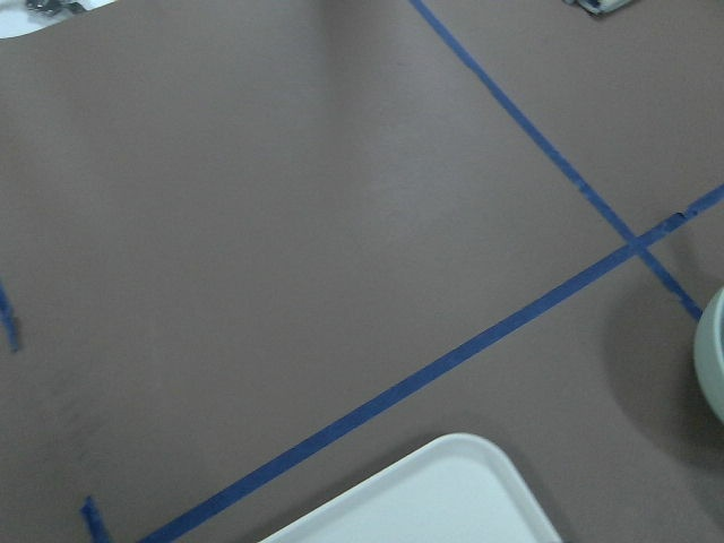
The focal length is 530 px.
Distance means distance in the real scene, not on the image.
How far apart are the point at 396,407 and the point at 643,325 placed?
17.9 cm

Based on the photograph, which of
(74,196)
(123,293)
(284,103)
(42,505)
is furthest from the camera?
(284,103)

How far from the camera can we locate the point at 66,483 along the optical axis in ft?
1.006

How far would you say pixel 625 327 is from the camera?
1.174 feet

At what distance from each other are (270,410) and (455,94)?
0.935ft

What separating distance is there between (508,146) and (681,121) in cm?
14.9

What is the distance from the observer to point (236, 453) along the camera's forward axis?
12.49 inches

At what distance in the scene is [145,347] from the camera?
33.9 centimetres

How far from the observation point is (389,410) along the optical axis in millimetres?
330

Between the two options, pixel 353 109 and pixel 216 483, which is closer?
pixel 216 483

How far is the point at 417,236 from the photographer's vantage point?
14.89 inches

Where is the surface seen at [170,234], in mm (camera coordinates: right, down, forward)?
(-135, -28, 370)

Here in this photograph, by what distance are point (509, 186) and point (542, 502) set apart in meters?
0.220

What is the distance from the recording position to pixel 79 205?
376mm

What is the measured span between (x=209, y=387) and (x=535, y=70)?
36.0cm

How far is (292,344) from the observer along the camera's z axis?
344mm

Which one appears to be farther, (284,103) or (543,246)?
(284,103)

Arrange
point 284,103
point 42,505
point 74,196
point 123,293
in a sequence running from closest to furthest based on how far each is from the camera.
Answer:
point 42,505 < point 123,293 < point 74,196 < point 284,103

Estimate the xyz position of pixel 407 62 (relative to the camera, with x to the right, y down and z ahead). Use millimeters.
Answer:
(38, -177, 440)

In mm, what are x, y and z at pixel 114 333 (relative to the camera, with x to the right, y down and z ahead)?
(-161, 38, 342)

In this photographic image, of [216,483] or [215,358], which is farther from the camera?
[215,358]

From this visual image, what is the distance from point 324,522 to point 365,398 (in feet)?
0.245

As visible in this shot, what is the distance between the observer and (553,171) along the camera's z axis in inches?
15.91
